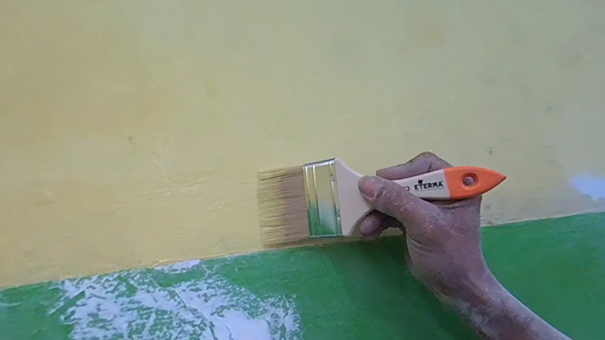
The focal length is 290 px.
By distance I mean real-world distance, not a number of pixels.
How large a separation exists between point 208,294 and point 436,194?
0.724 ft

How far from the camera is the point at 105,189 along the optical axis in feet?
0.883

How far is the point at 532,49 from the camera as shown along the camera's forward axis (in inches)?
16.56

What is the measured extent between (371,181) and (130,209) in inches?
8.72

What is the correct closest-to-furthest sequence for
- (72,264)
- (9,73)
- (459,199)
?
(459,199) < (72,264) < (9,73)

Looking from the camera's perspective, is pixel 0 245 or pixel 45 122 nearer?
pixel 0 245

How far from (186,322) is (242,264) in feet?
0.226

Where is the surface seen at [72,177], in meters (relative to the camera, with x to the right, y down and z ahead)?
(-0.214, 0.007, 0.267)

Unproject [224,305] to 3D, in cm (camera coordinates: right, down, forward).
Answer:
(-7.3, 12.6, 26.8)

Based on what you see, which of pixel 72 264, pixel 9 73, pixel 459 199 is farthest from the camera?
pixel 9 73

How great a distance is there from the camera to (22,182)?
0.853 feet

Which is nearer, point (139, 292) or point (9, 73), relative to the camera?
point (139, 292)

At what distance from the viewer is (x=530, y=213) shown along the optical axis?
340mm

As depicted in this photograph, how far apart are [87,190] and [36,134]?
73 millimetres

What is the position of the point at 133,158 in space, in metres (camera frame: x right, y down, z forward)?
(-0.165, -0.011, 0.281)

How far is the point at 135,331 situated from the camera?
25.3cm

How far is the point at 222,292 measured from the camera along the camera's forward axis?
271 millimetres

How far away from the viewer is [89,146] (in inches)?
10.83

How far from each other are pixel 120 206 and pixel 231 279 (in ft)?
0.409

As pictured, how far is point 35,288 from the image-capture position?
24.7 centimetres

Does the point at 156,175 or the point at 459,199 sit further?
the point at 156,175

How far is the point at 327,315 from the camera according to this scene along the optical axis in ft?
0.925

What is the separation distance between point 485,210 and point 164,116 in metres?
0.371
